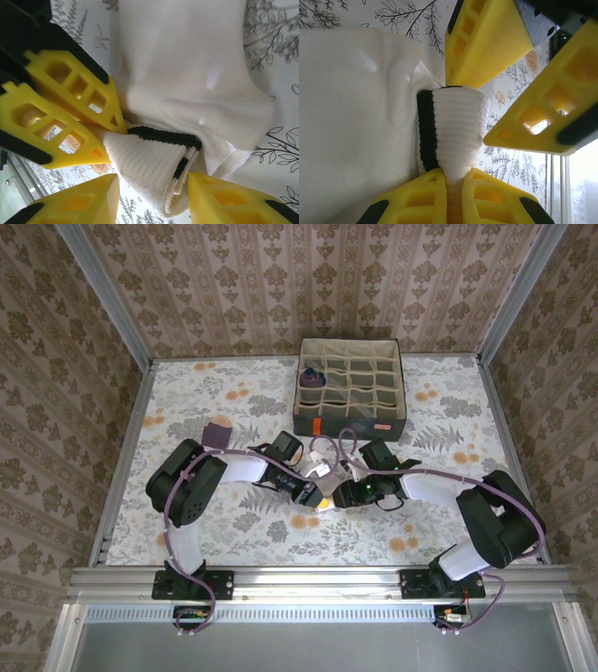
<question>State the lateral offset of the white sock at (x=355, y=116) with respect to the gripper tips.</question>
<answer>4.4cm to the left</answer>
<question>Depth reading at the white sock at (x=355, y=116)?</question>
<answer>about 8.0cm</answer>
